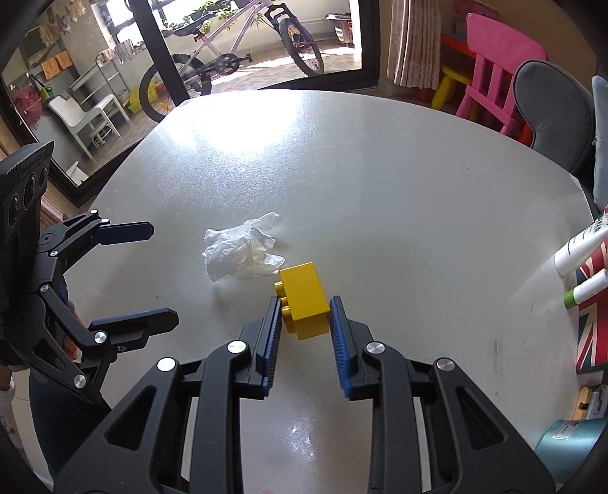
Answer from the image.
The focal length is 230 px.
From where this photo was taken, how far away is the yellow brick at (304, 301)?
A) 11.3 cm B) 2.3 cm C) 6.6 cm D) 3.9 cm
A
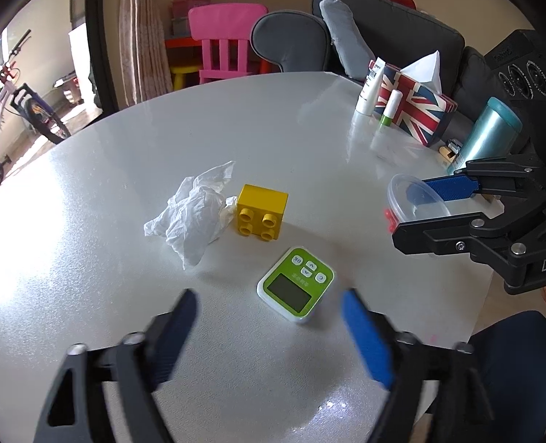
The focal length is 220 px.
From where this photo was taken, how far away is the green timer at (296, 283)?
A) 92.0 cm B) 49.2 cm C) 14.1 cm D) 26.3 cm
C
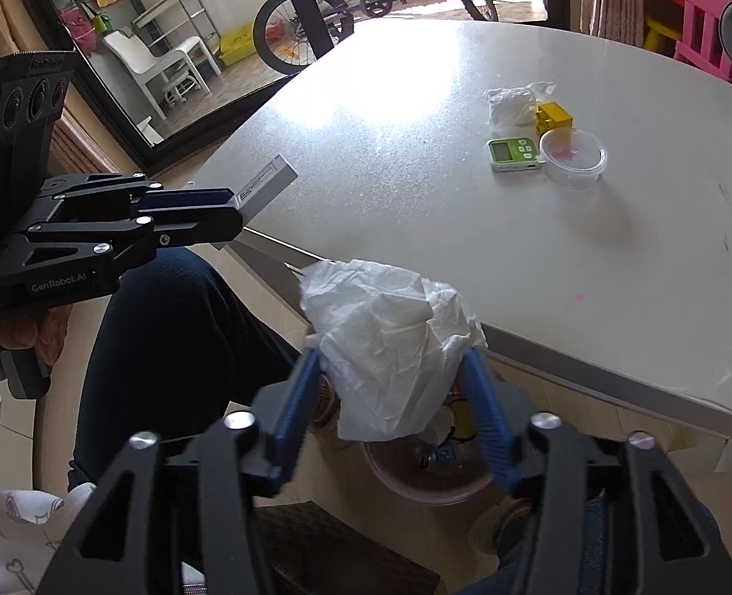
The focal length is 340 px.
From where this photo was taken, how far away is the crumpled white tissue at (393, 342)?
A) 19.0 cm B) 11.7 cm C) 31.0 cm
B
